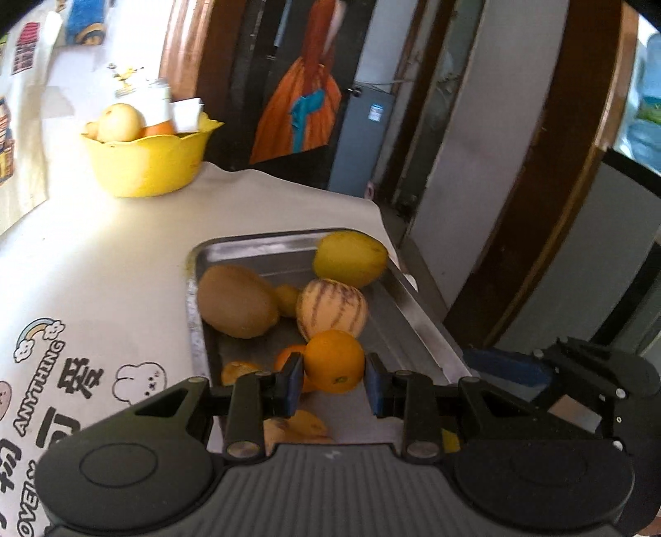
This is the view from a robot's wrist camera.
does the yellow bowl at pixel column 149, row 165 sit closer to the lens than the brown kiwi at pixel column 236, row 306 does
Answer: No.
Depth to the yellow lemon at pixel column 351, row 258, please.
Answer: Roughly 26.3 cm.
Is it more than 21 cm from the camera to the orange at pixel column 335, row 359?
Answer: No.
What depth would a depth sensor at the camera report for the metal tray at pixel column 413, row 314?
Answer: Roughly 27.4 cm.
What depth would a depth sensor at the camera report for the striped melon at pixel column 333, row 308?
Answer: Roughly 20.9 cm.
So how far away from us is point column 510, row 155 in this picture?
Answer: Roughly 87.7 cm.
